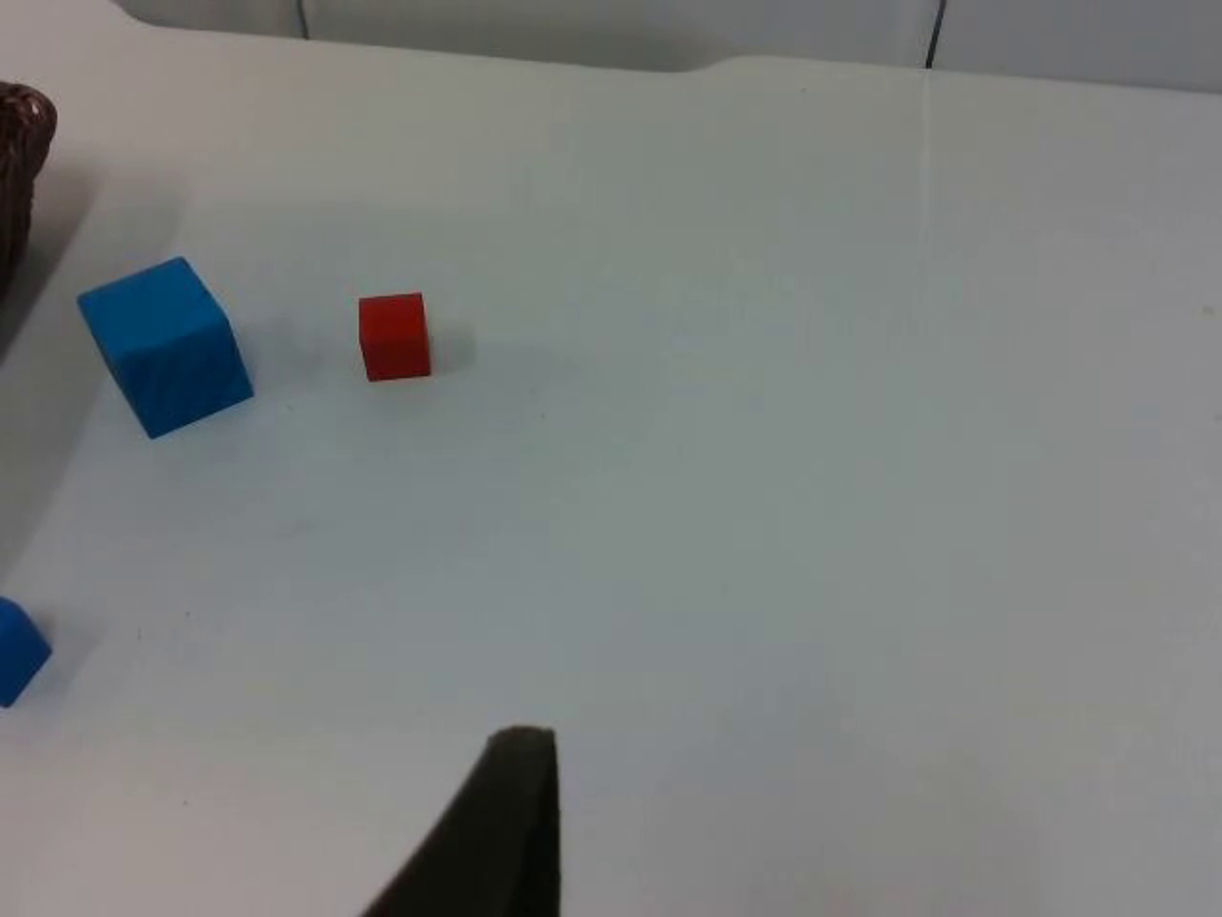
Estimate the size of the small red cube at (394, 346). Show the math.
Actual span ≈ 3.7 cm
Edge pixels: (389, 297), (398, 377)
Span in pixels = √((398 − 389)² + (377 − 297)²) = 81 px
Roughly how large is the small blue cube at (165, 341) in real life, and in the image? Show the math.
Actual span ≈ 6.6 cm
Edge pixels: (137, 274), (198, 417)
Span in pixels = √((198 − 137)² + (417 − 274)²) = 155 px
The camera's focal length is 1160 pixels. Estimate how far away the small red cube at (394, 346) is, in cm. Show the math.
Depth = focal length × actual span / span in pixels = 1160 × 3.7 / 81 = 53.0 cm
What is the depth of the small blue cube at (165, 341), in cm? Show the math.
Depth = focal length × actual span / span in pixels = 1160 × 6.6 / 155 = 49.4 cm
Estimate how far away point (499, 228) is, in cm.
62.5
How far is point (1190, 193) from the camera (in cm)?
65.2
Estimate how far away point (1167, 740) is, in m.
0.435
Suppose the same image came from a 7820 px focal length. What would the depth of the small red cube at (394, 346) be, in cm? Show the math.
Depth = focal length × actual span / span in pixels = 7820 × 3.7 / 81 = 357.2 cm
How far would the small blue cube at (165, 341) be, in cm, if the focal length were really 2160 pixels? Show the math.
Depth = focal length × actual span / span in pixels = 2160 × 6.6 / 155 = 92.0 cm
